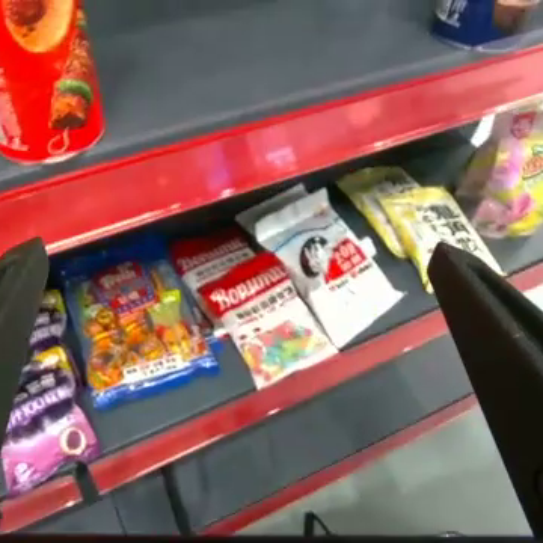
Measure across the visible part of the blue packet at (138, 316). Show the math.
Physical size ≈ 15.4 cm
Endpoints: (79, 336), (189, 301)
Apparent size = √((189 - 79)² + (336 - 301)²) = 115 px
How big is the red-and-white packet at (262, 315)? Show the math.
Physical size ≈ 16.8 cm
Endpoints: (233, 267), (297, 370)
Apparent size = √((297 - 233)² + (370 - 267)²) = 121 px
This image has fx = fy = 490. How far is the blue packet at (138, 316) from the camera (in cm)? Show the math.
Distance from the camera = focal length × physical size / apparent size = 490 × 15.4 / 115 = 65.6 cm
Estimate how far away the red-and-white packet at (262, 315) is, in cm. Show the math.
Distance from the camera = focal length × physical size / apparent size = 490 × 16.8 / 121 = 68.0 cm
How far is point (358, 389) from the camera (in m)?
1.07
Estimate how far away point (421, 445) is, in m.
1.25
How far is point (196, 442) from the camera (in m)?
0.62
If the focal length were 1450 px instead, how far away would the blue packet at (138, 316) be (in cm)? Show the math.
Distance from the camera = focal length × physical size / apparent size = 1450 × 15.4 / 115 = 194.2 cm
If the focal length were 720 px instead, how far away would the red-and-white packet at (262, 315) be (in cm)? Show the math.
Distance from the camera = focal length × physical size / apparent size = 720 × 16.8 / 121 = 100.0 cm
